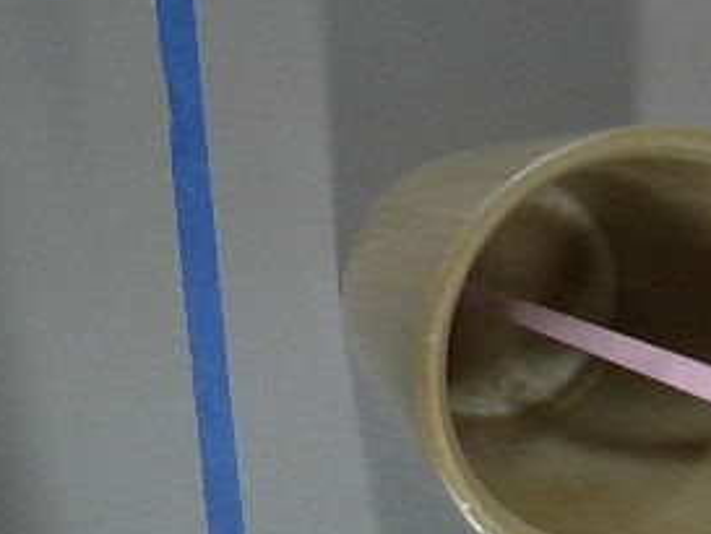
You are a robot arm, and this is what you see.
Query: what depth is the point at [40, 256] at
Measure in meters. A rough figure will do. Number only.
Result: 0.32
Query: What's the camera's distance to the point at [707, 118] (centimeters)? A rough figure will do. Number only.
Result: 33
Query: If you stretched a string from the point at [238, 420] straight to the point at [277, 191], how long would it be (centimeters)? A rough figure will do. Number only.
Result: 6
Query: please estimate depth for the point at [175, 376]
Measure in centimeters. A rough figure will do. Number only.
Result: 32
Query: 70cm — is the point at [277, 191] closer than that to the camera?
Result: Yes.
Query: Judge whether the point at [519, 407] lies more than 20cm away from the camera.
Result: Yes.
